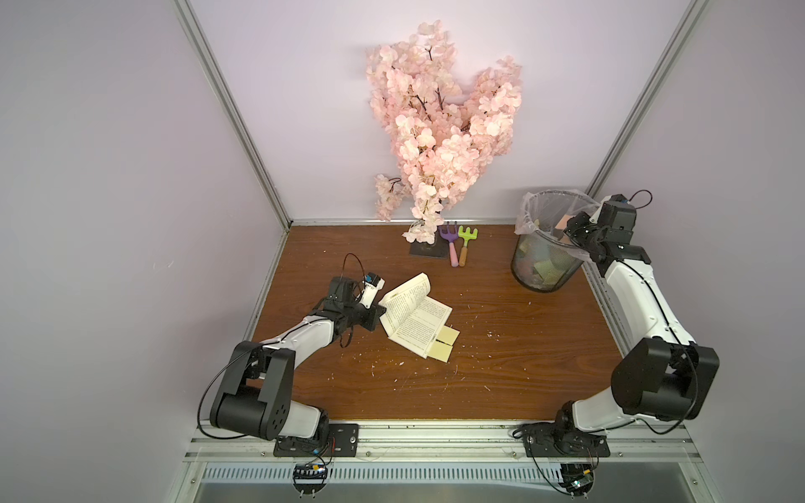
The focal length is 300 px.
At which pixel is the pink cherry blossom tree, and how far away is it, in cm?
(435, 144), 67.4 cm
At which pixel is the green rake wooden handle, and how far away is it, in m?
(466, 234), 1.196 m
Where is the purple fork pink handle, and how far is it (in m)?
(449, 236), 1.184 m
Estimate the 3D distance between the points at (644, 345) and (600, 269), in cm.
21.0
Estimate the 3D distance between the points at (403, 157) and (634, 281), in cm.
49.5
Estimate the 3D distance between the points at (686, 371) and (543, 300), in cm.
55.4
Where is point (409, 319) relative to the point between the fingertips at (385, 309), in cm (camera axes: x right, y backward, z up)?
7.2, -3.5, -3.6
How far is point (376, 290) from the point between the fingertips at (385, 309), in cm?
10.6
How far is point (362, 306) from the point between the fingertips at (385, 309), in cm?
11.6
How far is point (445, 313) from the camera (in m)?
0.969
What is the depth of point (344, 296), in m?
0.749
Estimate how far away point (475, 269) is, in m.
1.093
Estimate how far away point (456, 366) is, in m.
0.868
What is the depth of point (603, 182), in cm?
107.9
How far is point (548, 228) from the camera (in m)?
1.036
